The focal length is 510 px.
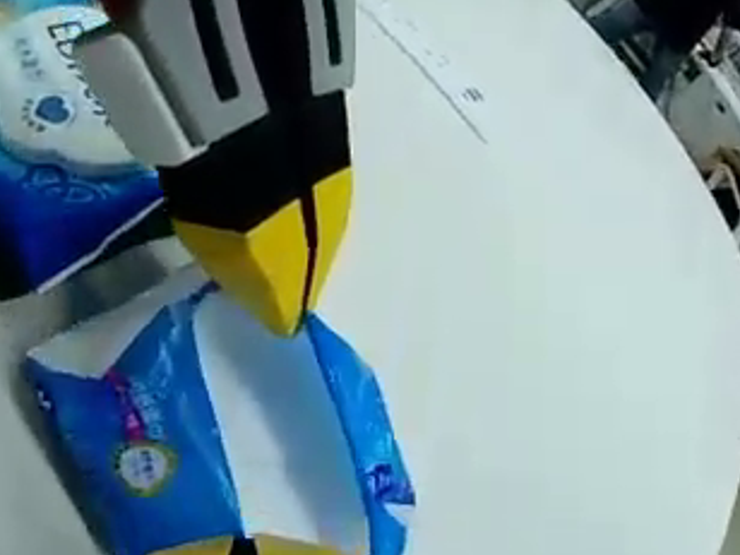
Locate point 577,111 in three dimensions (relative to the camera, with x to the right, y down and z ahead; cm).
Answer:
(23.7, -18.1, 50.7)

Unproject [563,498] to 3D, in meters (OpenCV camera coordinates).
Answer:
(0.120, 0.122, 0.261)

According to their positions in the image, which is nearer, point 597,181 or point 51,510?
point 51,510

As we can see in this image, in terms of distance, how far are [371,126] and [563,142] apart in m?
0.232

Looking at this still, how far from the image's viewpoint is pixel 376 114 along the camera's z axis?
0.314 meters

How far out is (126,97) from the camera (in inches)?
3.29

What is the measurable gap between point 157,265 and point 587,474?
273 millimetres

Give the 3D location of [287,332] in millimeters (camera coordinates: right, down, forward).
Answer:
(-22, 15, 136)

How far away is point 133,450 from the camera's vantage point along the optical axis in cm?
12.6

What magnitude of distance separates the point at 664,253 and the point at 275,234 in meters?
0.500

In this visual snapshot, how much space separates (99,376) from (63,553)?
71 millimetres

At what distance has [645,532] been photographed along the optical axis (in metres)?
0.295

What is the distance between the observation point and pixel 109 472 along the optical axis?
0.126m

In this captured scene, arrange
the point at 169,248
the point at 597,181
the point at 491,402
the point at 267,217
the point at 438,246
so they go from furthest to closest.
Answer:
1. the point at 597,181
2. the point at 438,246
3. the point at 491,402
4. the point at 169,248
5. the point at 267,217

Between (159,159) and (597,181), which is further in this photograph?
(597,181)

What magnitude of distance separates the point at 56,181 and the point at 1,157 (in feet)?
0.084

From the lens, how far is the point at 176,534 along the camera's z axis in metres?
0.122

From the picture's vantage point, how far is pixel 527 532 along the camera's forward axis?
0.782ft

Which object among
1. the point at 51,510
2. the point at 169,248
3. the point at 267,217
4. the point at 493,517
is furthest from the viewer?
the point at 493,517

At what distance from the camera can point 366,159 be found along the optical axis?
0.948 ft

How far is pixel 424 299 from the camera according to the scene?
264 mm

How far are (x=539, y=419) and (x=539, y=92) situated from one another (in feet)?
1.108
